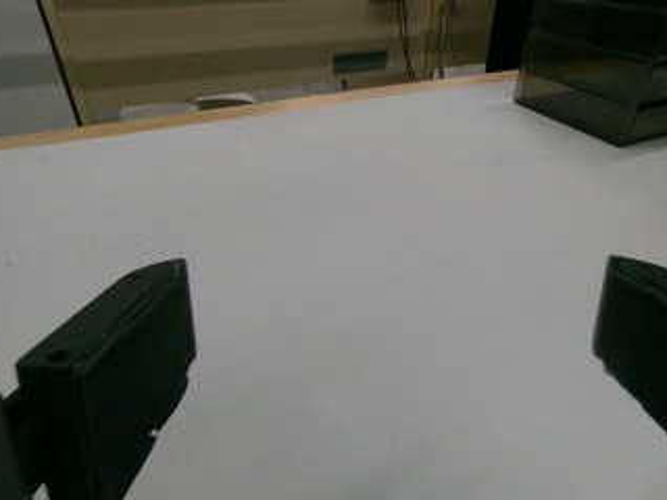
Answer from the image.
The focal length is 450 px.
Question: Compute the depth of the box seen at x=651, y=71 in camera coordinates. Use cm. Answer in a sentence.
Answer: The camera is separated from the box seen at x=651, y=71 by 33.7 cm.

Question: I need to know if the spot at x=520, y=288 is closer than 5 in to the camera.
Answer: no

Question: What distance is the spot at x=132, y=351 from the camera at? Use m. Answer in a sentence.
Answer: In this image, the depth of the spot at x=132, y=351 is roughly 0.068 m.

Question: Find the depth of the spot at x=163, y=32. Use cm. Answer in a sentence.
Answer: The distance from the camera to the spot at x=163, y=32 is 123.7 cm.

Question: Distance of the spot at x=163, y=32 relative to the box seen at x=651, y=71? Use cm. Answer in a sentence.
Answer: The vector from the box seen at x=651, y=71 to the spot at x=163, y=32 has a length of 123.1 cm.

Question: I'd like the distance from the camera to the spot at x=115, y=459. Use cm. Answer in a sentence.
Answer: The z-distance from the camera to the spot at x=115, y=459 is 6.5 cm.

